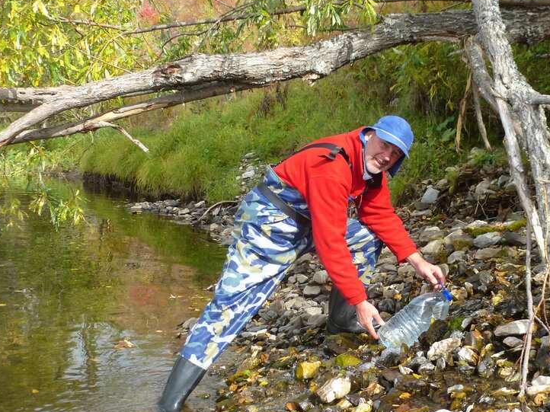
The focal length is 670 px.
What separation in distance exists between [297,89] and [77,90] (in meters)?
9.91

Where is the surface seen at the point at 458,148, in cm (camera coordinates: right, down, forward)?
(220, -69, 786)

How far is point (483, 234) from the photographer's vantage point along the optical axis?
20.6 feet

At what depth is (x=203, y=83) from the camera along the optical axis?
16.5ft

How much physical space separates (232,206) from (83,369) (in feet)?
23.7

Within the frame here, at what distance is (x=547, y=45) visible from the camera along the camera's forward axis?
7469mm

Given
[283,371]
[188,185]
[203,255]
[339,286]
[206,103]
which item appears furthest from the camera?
[206,103]

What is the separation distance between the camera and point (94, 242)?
36.8ft

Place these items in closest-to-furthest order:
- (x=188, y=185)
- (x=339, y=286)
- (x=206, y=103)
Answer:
(x=339, y=286)
(x=188, y=185)
(x=206, y=103)

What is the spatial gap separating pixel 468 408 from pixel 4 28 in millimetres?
4506

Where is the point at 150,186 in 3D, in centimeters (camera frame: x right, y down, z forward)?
(-281, -45, 1559)

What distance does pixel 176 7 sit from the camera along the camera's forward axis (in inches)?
535

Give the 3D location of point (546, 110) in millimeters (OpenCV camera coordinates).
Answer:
(2799, -993, 6694)

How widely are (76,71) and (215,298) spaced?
2.45 meters

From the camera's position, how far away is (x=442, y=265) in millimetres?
5928

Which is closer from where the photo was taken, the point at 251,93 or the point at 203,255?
the point at 203,255

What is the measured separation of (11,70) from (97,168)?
43.6ft

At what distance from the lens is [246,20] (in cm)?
642

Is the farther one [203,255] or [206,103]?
[206,103]

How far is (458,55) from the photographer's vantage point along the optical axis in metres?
7.22

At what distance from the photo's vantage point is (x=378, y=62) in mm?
9959

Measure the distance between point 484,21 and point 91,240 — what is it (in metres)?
8.36

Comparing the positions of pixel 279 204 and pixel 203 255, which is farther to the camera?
pixel 203 255
